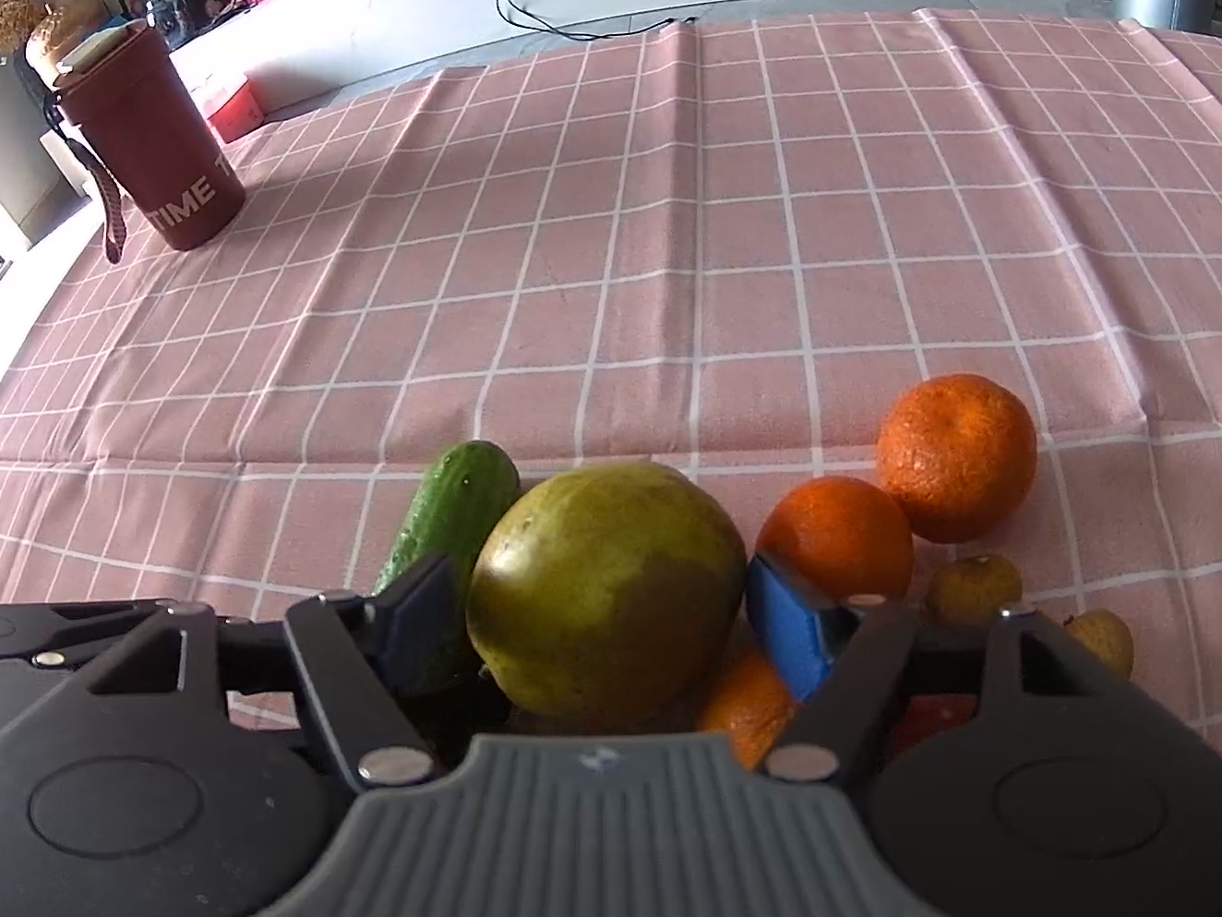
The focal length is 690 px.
Is the large yellow-green fruit near 604,597 too wide for a parallel gripper with a 30 mm stroke? Write 1 for yes and 0 for no. -> 1
Going from the large yellow-green fruit near 604,597 to the cucumber near 471,486, what are the camera-frame left/right, up/down and forward/back distances? -> Left: 32 mm / up: 13 mm / forward: 51 mm
